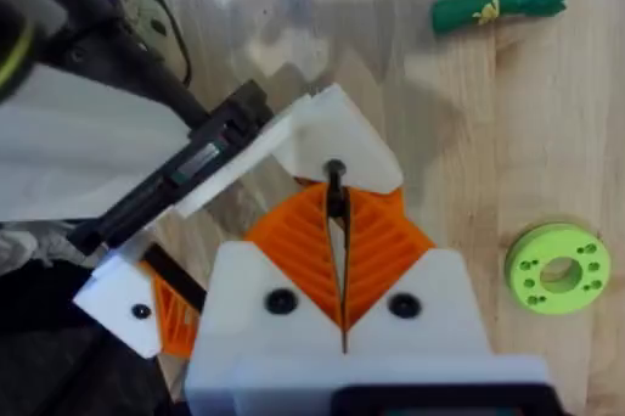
Q: Would you mind estimating how wide the lime-green disc at pixel [551, 293] is? No need to be exact. Tell me briefly.
A: That'd be about 4 inches.
Q: How far does the camera sit from the small black screw at pixel [405, 307]? No need to be exact. Tell me briefly.
A: The small black screw at pixel [405, 307] sits about 5 inches away.
Q: I'd like the distance from the camera to the lime-green disc at pixel [551, 293]. No need to be exact. Tell me briefly.
A: About 16 inches from the camera.
